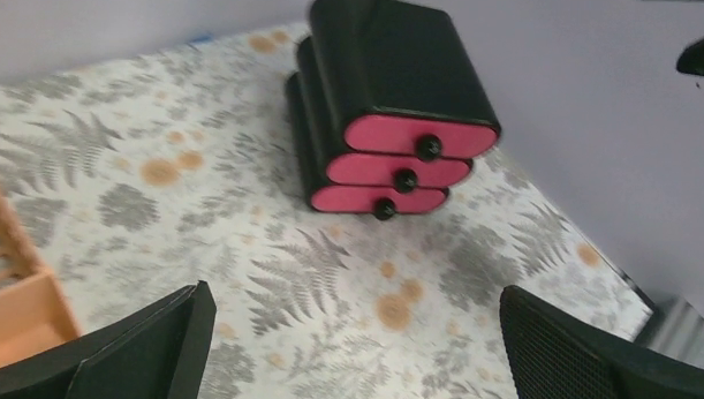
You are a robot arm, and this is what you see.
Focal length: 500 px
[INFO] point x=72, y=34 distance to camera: 58.4 cm
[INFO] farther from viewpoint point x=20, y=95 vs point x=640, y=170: point x=640, y=170
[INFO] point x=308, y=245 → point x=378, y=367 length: 16.2 cm
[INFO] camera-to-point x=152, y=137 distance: 59.9 cm
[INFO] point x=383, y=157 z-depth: 54.3 cm
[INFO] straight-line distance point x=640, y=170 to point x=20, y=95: 84.0 cm
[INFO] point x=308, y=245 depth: 58.8 cm
